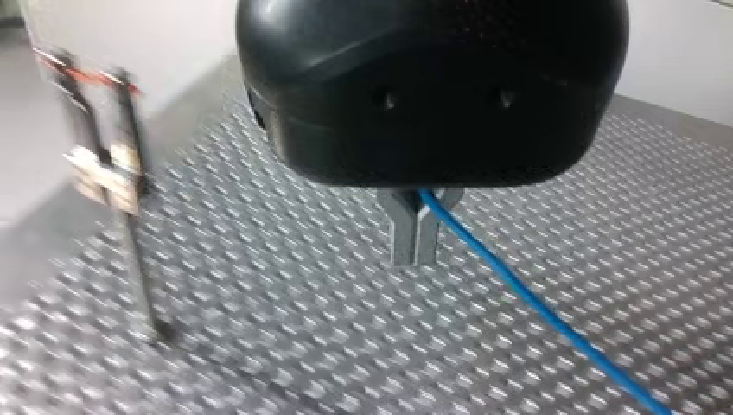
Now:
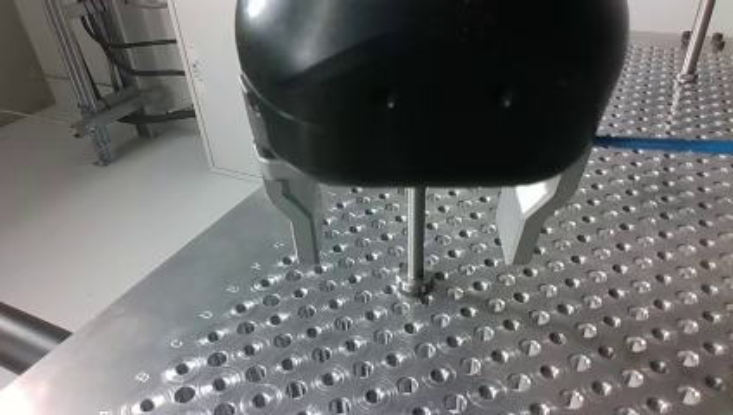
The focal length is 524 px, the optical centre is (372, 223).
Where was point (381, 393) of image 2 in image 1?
out of view
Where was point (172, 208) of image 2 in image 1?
out of view
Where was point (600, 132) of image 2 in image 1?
hidden
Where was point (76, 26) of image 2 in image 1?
out of view
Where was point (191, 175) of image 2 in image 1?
[23, 97]
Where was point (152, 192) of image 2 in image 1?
out of view
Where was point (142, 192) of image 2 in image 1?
out of view
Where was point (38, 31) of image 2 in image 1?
out of view
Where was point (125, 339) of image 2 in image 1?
out of view
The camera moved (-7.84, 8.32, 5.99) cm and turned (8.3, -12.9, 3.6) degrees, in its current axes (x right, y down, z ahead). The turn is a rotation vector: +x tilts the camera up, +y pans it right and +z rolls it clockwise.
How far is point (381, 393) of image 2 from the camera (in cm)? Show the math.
Match in image 1: out of view, so can't triangulate
Estimated depth ≈ 21.1 cm
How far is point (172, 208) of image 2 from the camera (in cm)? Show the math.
Match in image 1: out of view, so can't triangulate
Estimated depth ≈ 159.2 cm
